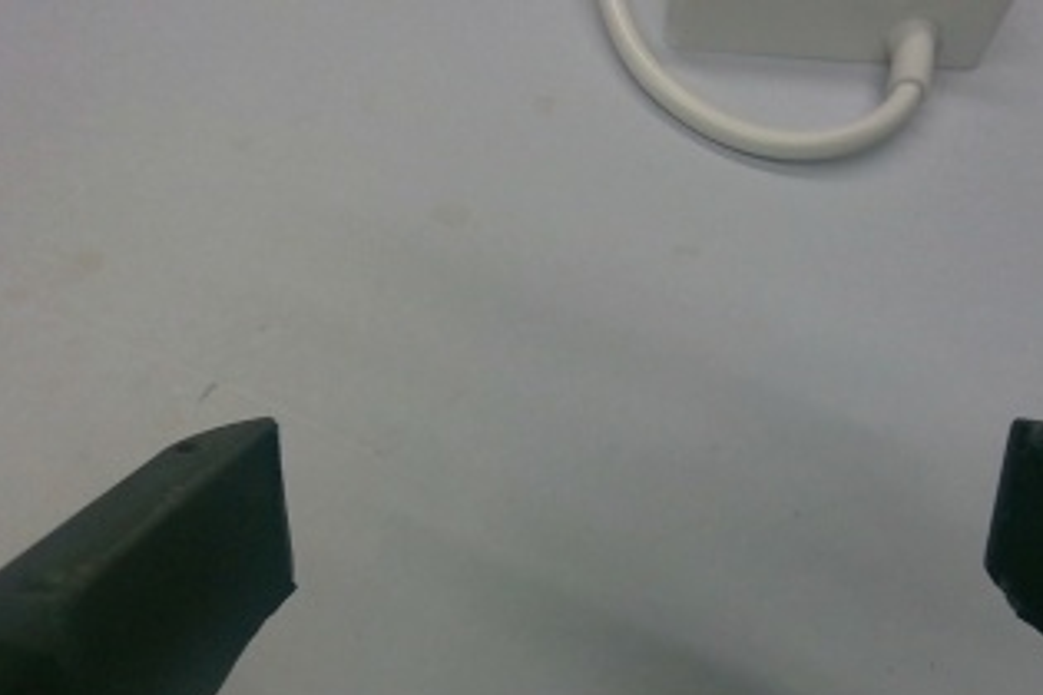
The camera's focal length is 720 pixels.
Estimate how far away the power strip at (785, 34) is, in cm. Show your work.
Real size ≈ 8.4 cm
Edge pixels: (667, 34), (991, 34)
Size in the image = 991 - 667 = 324 px
Distance from the camera = focal length * real size / size in the image = 720 * 8.4 / 324 = 18.7 cm
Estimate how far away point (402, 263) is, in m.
0.172
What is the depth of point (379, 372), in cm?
16.1
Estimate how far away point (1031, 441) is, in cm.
8.1
